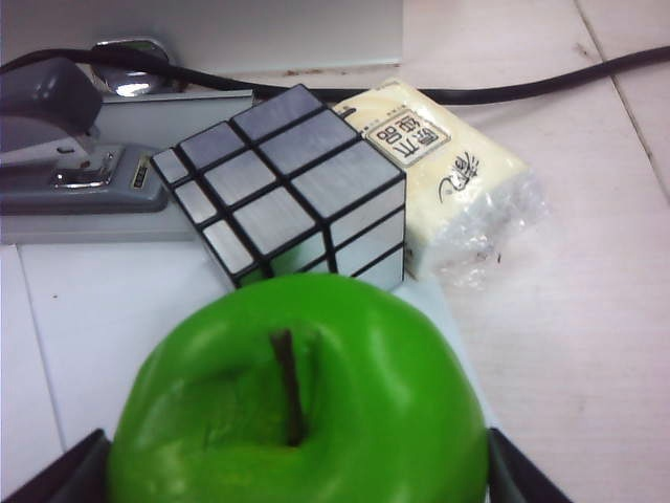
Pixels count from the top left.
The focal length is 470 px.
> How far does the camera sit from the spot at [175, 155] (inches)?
5.8 inches
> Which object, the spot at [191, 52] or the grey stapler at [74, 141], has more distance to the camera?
the spot at [191, 52]
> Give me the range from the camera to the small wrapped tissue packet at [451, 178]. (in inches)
6.6 inches
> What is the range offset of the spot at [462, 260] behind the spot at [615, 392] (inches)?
1.0 inches
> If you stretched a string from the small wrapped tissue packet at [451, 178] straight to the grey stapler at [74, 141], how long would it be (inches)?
5.7 inches
